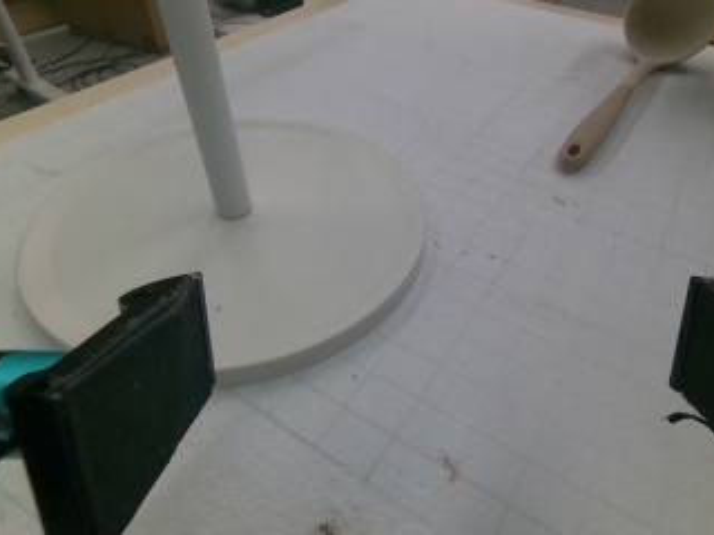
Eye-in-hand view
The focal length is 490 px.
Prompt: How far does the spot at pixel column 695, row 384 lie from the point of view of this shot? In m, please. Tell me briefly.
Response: Depth: 0.090 m.

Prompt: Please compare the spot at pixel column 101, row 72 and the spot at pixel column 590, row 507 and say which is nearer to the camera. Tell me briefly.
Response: Closer: the spot at pixel column 590, row 507

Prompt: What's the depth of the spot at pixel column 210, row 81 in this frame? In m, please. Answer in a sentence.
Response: I'd estimate 0.221 m.

